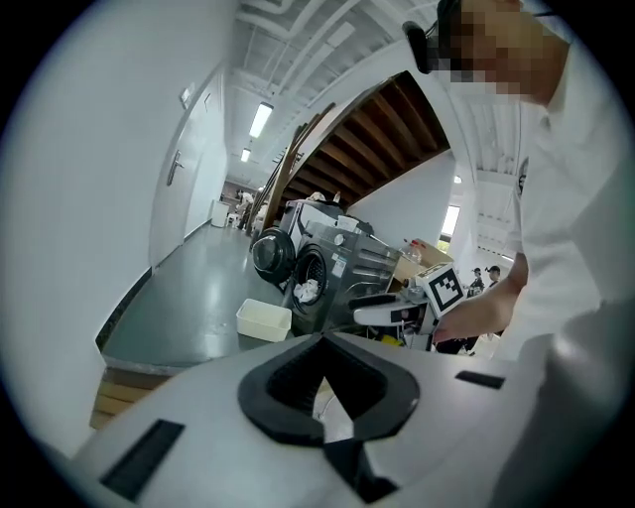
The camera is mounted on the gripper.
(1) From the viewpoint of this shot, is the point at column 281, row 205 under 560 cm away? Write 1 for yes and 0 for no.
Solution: 1
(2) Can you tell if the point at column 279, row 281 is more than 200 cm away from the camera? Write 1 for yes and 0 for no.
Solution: 0
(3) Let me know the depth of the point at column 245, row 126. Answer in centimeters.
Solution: around 259.4 cm
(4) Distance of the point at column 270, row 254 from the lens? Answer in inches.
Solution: around 45.6 in
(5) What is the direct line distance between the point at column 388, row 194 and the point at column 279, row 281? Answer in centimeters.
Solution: around 207.5 cm
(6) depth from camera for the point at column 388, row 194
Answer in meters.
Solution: around 2.161 m
